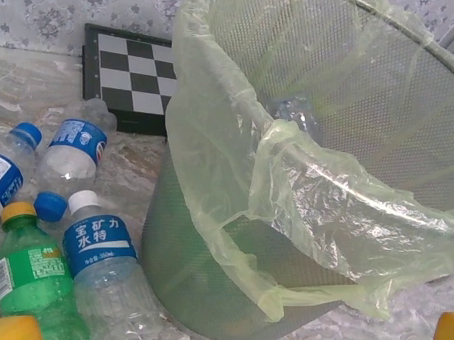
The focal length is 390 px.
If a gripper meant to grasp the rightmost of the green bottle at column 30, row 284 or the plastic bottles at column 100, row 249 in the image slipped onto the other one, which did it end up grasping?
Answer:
the green bottle
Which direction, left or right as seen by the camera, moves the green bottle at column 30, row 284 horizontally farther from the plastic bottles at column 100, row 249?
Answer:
left
